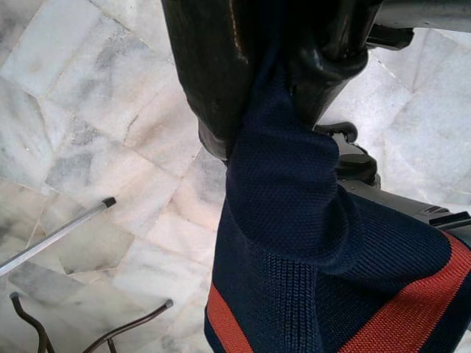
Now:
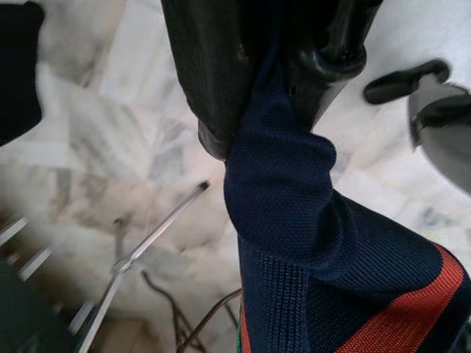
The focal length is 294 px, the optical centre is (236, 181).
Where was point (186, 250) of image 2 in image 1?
[75, 272]
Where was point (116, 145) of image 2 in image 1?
[10, 137]
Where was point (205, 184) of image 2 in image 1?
[111, 201]
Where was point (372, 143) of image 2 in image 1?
hidden
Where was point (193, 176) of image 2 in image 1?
[100, 189]
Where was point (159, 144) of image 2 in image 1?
[65, 146]
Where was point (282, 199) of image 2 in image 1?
on the gripper
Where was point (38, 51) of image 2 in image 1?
out of view
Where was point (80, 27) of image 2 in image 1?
out of view
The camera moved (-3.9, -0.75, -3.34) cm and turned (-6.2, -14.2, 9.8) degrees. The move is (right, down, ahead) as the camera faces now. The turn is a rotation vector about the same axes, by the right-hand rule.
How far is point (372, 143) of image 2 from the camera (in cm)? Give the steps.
In image 1: hidden, so can't triangulate
Estimated depth ≈ 81.2 cm
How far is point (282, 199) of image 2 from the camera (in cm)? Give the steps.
In image 1: it moves with the camera, so can't triangulate
Estimated depth ≈ 6.1 cm
